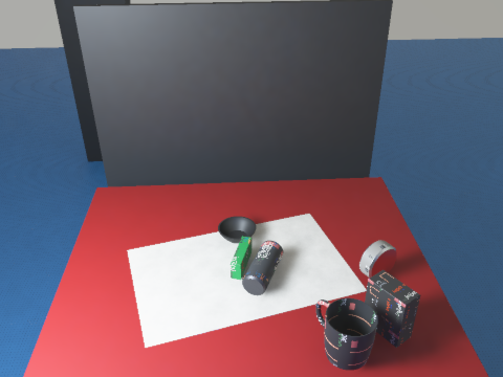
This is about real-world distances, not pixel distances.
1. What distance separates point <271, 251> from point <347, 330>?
24.1 centimetres
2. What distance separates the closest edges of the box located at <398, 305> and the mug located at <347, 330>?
3.6 centimetres
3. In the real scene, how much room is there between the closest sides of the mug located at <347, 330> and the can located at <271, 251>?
12.3 centimetres
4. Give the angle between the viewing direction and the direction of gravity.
58°
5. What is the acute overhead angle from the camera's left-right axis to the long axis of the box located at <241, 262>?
76°
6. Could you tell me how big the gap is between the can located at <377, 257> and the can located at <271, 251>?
17.2 centimetres
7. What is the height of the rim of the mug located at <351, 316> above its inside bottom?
9.1 centimetres
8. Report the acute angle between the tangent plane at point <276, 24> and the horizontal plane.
90°
